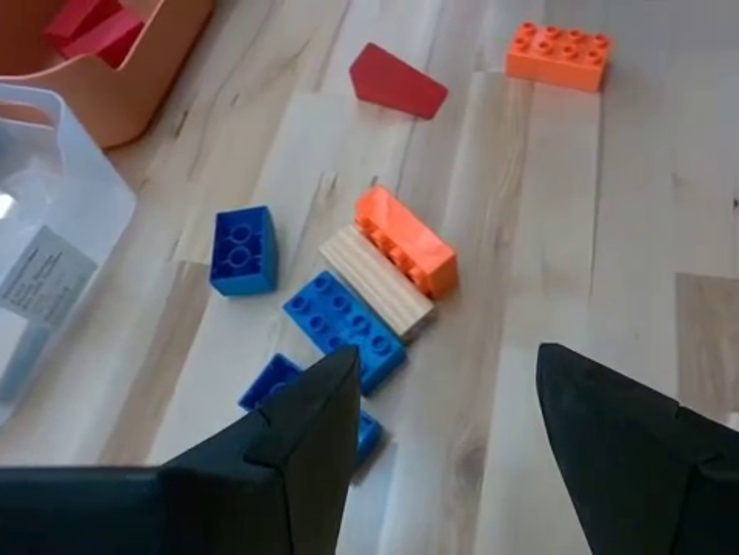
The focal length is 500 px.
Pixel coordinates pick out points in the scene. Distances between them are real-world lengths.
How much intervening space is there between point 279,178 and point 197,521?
1.052 feet

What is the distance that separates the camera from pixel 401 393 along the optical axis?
0.859 ft

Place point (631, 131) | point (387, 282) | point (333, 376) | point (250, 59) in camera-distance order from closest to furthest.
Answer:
point (333, 376), point (387, 282), point (631, 131), point (250, 59)

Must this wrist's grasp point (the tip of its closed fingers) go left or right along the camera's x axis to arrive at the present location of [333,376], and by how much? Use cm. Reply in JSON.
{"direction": "left", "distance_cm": 2.3}

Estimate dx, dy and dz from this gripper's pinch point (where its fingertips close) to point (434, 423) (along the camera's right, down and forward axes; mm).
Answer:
(16, 54, 143)

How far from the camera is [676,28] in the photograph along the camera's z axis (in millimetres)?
337

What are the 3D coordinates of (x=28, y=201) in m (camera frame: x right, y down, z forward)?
(-0.246, -0.055, 0.375)

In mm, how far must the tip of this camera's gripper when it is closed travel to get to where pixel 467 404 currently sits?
154

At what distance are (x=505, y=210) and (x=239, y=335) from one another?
0.575ft

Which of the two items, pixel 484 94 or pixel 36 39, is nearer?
pixel 484 94

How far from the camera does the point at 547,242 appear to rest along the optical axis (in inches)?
11.16

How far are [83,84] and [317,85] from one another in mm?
154

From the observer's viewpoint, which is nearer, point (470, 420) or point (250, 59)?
point (470, 420)

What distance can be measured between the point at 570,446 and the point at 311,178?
0.281 m

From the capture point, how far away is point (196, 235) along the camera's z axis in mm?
337

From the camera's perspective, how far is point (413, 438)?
0.250m

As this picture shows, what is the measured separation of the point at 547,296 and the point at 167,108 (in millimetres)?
320

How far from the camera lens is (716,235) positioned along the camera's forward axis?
264mm

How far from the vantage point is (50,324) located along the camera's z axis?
310mm

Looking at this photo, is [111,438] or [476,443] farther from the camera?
[111,438]

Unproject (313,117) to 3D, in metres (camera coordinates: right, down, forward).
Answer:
(-0.040, -0.115, 0.365)

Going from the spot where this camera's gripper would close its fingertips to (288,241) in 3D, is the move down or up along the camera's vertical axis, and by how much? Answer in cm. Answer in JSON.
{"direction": "up", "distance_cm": 4.3}

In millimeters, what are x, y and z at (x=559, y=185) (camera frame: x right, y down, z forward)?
(117, -56, 299)

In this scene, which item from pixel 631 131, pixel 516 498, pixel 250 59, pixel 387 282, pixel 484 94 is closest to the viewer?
pixel 516 498

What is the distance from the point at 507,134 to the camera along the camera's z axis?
324 millimetres

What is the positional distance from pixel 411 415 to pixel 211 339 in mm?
127

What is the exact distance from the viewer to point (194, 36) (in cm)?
42.2
